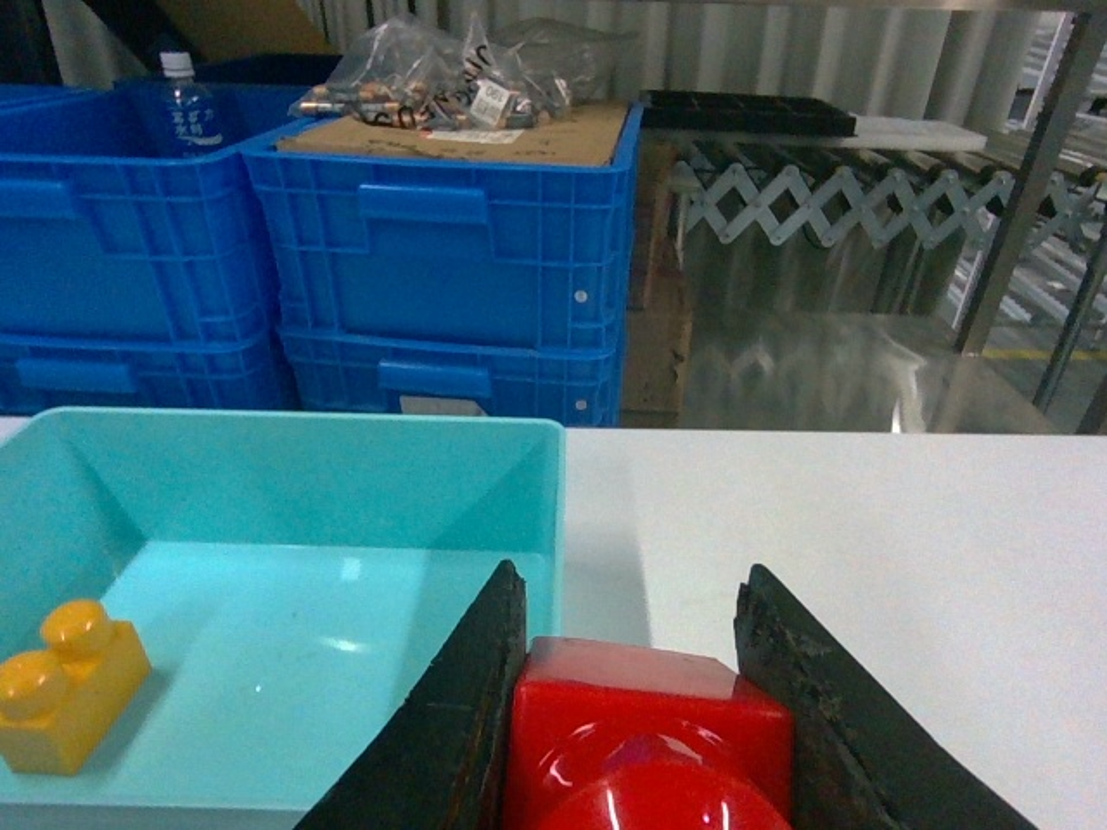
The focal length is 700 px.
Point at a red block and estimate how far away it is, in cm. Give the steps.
Location: (632, 739)
Opposite edges: (511, 734), (791, 734)
Size in pixels = 791 - 511 = 280 px
Real size ≈ 3.2 cm
Depth = focal length · real size / size in pixels = 700 · 3.2 / 280 = 8.0 cm
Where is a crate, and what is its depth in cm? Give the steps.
Location: (421, 249)
Opposite edges: (276, 253), (629, 227)
Size in pixels = √((629 - 276)² + (253 - 227)²) = 354 px
Real size ≈ 30.9 cm
Depth = focal length · real size / size in pixels = 700 · 30.9 / 354 = 61.1 cm
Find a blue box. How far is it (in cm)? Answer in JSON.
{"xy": [348, 372], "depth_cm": 65.6}
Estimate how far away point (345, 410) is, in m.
0.683
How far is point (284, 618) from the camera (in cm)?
40.9
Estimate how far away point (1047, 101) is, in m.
1.133
